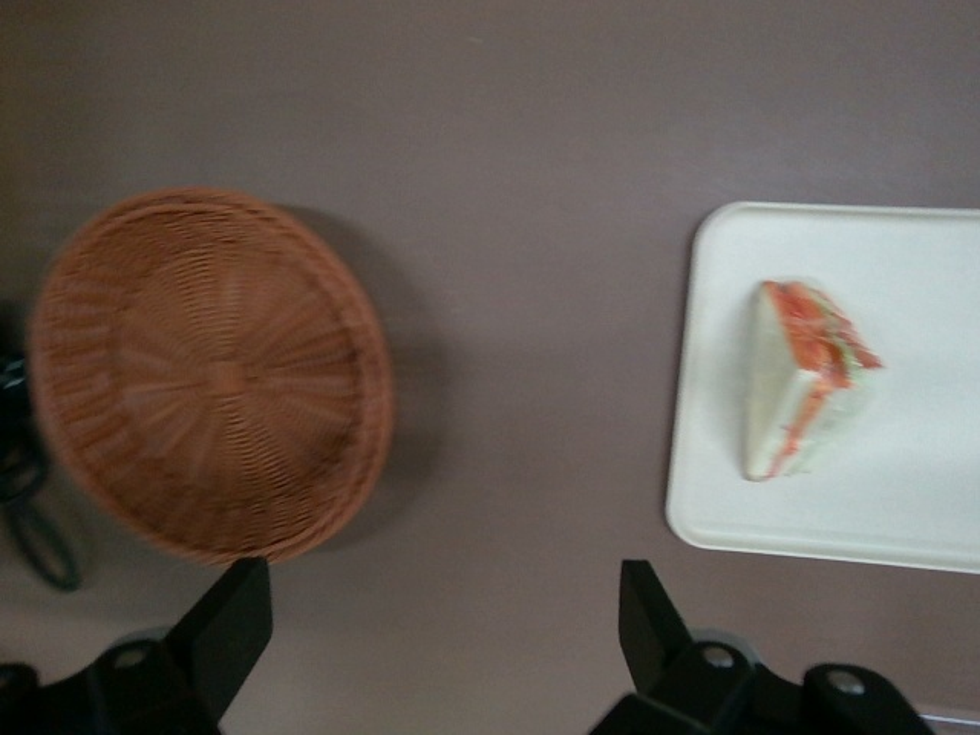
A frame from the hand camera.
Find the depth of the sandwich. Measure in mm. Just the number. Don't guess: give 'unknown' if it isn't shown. 348
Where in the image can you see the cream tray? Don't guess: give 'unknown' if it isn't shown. [902, 261]
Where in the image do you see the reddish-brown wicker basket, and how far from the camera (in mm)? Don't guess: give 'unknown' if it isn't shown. [207, 368], 488 mm
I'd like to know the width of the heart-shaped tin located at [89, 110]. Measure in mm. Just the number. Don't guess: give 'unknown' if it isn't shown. unknown
